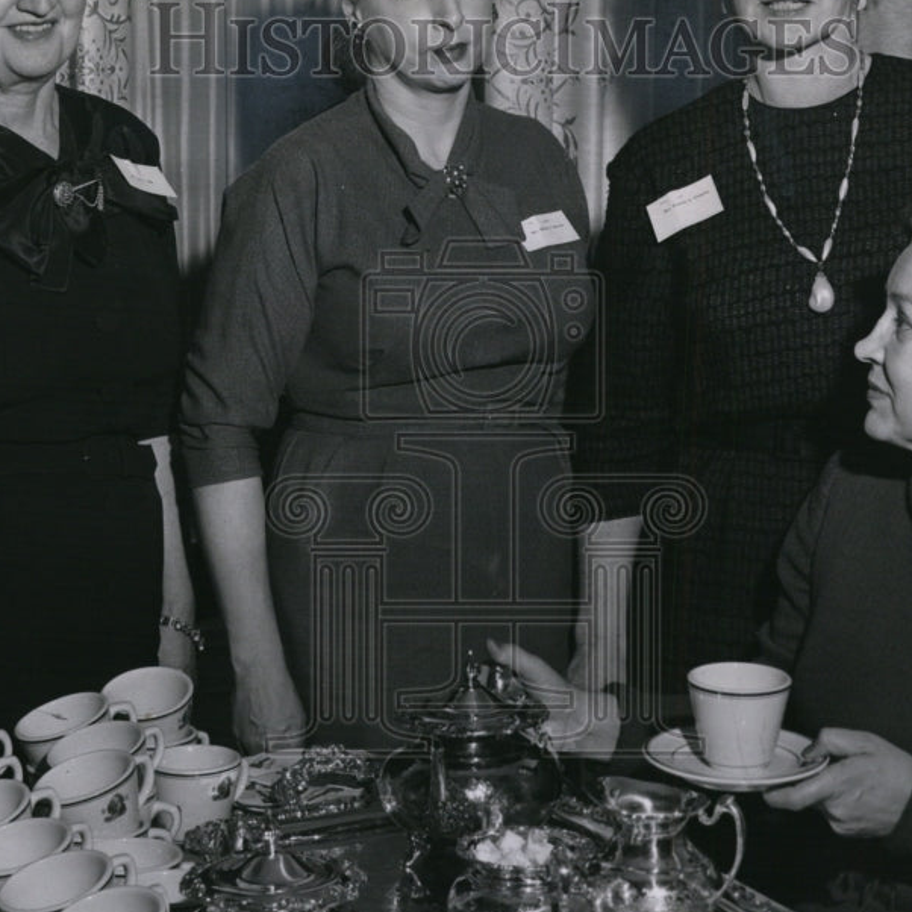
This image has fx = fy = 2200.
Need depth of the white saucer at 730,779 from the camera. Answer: approx. 175.3 cm
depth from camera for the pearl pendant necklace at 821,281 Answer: approx. 212.6 cm
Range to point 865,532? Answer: approx. 202.5 cm
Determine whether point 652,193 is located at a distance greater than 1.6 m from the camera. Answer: yes
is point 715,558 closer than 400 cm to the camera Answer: yes
